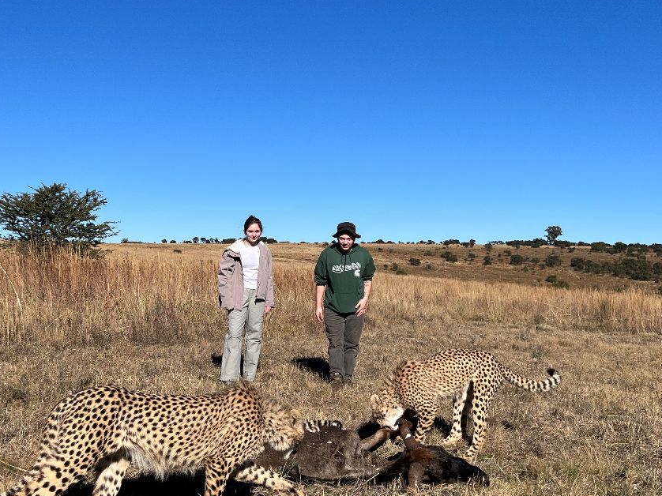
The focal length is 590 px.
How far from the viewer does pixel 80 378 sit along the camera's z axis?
23.2 ft

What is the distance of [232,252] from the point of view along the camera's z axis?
760cm

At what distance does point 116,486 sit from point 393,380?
3491 millimetres

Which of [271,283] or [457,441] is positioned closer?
[457,441]

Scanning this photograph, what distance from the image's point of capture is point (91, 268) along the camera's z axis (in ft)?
40.1

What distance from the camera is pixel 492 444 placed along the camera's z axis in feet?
20.3

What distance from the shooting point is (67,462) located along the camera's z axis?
3.43 meters

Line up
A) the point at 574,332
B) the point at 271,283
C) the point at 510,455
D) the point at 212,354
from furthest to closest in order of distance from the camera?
the point at 574,332 → the point at 212,354 → the point at 271,283 → the point at 510,455

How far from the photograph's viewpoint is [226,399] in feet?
14.2

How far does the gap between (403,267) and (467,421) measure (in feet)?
124

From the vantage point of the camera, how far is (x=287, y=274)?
17241 mm

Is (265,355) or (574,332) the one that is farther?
(574,332)

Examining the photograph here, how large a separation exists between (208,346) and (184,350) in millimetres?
639

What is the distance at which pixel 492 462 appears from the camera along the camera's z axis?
18.4ft

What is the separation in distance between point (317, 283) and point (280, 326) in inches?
185

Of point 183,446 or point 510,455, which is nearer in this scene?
point 183,446

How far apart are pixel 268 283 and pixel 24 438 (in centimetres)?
356

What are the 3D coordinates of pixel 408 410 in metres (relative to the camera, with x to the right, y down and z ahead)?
(0.80, 1.75, 6.38)

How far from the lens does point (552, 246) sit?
6738cm

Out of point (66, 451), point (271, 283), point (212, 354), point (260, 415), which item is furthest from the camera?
point (212, 354)

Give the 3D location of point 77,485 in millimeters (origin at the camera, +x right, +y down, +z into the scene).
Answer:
(-2007, 1880, 4431)

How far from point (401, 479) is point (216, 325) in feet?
24.9

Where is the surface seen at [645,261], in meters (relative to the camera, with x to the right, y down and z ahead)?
(25.34, 1.22, 50.78)
